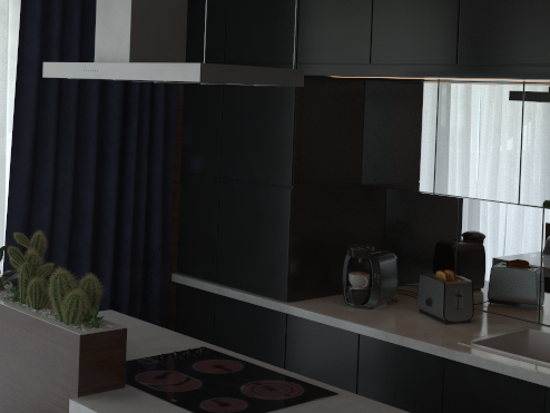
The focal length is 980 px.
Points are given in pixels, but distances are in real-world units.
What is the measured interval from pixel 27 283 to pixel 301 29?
180cm

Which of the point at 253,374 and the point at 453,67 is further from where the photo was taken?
the point at 453,67

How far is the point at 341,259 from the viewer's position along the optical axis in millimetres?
5059

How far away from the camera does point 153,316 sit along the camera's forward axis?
5.56m

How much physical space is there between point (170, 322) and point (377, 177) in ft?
4.89

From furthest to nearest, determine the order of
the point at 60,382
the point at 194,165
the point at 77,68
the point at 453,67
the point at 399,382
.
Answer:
the point at 194,165, the point at 399,382, the point at 453,67, the point at 77,68, the point at 60,382

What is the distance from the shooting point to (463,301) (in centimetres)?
448

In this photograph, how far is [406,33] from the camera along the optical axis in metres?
4.16

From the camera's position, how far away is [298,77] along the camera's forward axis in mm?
3405

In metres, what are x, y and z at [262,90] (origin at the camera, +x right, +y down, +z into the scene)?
(-0.06, -0.58, 4.92)

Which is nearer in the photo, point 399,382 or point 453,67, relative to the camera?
point 453,67

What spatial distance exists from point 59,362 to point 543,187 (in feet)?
7.03

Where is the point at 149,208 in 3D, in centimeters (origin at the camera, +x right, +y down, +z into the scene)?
(-69, 1, 550)

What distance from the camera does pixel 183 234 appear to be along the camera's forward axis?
18.0ft

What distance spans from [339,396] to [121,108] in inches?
94.5

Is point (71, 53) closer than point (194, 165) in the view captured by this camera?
Yes

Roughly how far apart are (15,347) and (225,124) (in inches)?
74.3

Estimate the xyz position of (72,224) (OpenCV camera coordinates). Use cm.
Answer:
(-104, 9, 522)

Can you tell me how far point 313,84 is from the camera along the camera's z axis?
4.80 meters

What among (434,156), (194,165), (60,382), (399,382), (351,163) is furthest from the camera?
(194,165)

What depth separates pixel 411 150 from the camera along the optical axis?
4813 mm

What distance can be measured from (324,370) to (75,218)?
1.55 m

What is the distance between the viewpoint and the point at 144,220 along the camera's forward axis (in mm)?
5431
